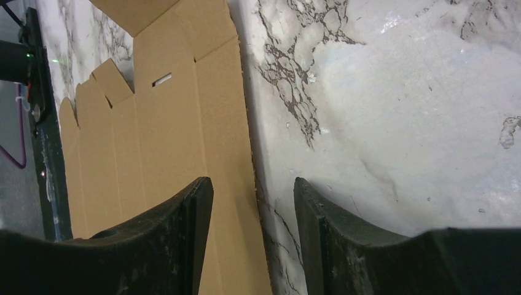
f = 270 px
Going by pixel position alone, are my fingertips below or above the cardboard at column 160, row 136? below
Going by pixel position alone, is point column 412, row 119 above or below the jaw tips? above
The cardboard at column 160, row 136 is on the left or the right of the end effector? left
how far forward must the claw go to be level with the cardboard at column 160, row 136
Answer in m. 0.073 m
